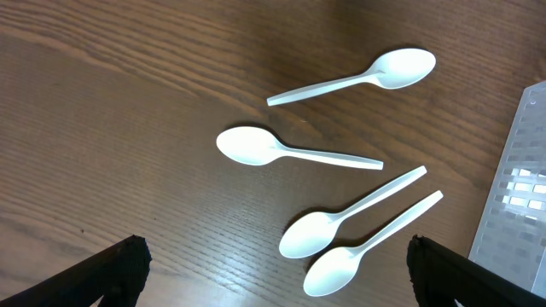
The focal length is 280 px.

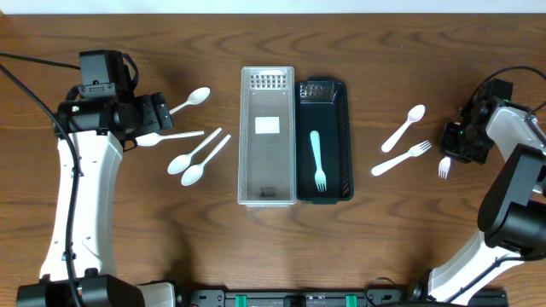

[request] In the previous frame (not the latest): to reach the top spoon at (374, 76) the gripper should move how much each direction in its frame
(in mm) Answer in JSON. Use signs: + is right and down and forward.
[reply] {"right_mm": 102, "down_mm": -20, "forward_mm": 215}
